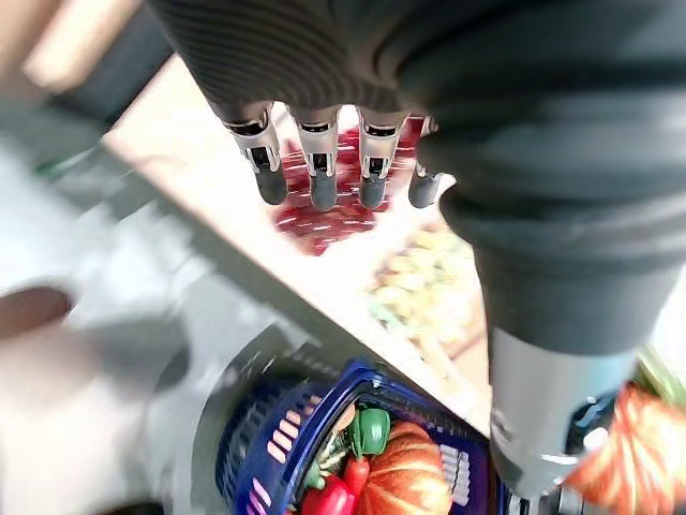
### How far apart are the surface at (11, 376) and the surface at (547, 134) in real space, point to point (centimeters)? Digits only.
73.5

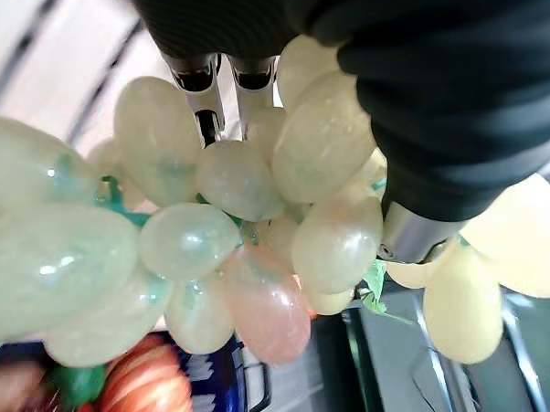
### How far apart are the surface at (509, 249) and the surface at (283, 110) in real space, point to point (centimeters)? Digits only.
8.8

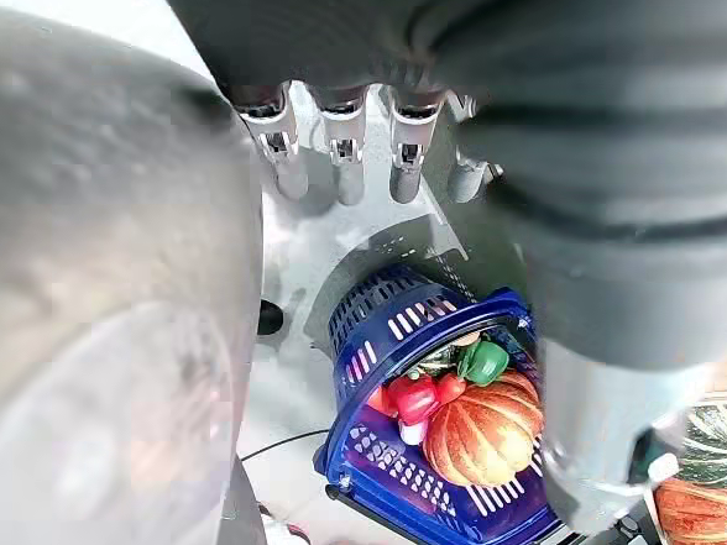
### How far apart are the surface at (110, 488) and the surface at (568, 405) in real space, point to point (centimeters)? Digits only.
10.2

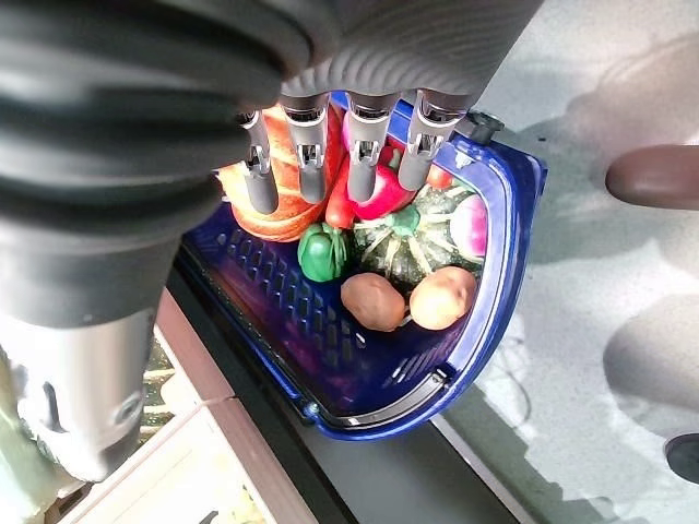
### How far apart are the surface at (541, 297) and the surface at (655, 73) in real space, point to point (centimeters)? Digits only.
31.4

